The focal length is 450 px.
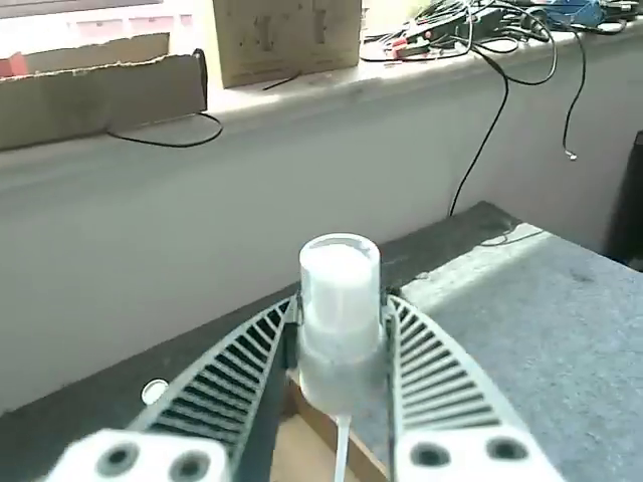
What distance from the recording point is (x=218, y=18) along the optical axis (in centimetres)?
45.5

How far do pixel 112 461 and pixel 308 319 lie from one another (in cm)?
5.9

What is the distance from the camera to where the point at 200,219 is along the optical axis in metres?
0.50

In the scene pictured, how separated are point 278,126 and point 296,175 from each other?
0.07 meters

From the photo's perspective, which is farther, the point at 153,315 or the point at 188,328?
the point at 188,328

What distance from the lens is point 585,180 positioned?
0.98m

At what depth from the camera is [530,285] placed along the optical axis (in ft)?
1.95

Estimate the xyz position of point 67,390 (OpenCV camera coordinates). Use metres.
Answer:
(-0.273, 0.161, 0.490)

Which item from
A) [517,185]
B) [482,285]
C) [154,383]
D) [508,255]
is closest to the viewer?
[154,383]

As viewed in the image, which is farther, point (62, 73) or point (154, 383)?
point (154, 383)

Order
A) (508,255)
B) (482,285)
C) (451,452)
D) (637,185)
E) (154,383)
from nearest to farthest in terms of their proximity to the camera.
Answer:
(451,452)
(154,383)
(482,285)
(508,255)
(637,185)

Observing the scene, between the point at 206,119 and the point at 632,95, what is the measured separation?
3.070 feet

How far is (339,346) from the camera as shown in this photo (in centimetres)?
12.1

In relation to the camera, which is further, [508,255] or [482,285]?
[508,255]

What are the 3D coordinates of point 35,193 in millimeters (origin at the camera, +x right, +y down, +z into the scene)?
(-249, -41, 398)

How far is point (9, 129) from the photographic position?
34.4 centimetres

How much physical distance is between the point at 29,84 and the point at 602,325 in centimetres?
61.1

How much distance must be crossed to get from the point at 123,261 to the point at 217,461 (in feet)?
1.45

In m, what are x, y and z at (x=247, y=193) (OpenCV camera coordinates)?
(-0.085, -0.055, 0.523)

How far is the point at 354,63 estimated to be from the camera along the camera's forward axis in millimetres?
554

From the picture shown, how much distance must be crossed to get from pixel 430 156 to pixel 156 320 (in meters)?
0.44

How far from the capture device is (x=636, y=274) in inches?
23.68

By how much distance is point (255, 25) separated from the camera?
0.48m
